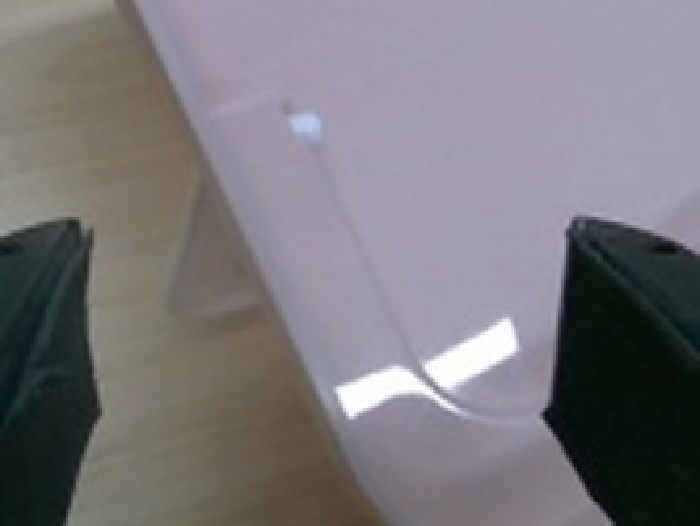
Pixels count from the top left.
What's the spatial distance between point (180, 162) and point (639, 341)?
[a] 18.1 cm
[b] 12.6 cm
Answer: a
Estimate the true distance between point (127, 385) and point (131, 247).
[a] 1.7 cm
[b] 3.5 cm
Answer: b
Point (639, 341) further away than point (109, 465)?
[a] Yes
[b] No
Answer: b
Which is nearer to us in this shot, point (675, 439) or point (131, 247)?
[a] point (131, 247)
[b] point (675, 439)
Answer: b
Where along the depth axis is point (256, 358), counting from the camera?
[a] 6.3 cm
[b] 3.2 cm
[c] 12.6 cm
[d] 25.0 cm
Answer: d
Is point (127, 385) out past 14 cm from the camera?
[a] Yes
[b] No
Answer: a
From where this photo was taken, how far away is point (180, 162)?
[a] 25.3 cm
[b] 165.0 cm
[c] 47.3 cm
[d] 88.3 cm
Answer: a
